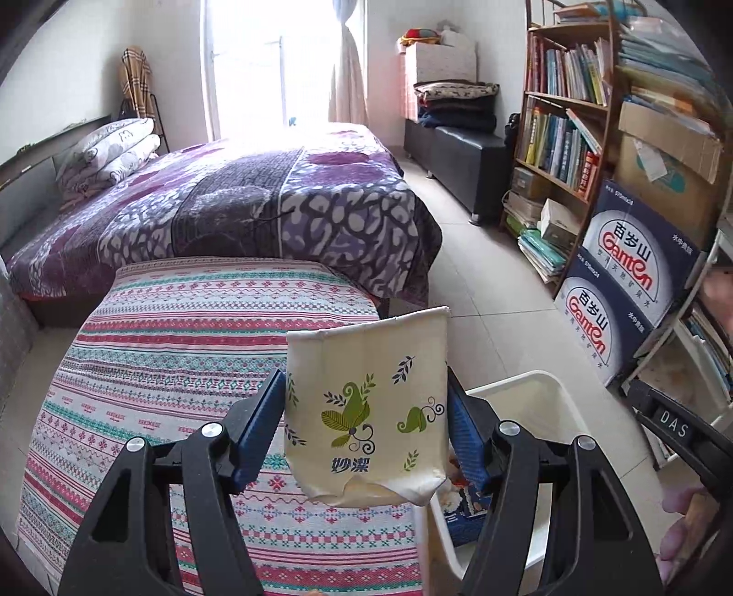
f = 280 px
Can you tell how far the white trash bin at 544,390 is from the camera? (Unit: mm) Don't use digits.
Three hundred sixteen millimetres.
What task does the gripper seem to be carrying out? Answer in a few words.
Putting a cream-coloured item into a bin
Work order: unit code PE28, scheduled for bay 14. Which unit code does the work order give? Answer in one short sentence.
The unit code is PE28.
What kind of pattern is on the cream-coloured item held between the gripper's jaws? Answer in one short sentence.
It has green and dark blue plant-like designs with leaves and swirls.
Estimate depth: the spot at pixel 389,530. (Unit: mm) Don't use digits.
One hundred ninety-four millimetres.
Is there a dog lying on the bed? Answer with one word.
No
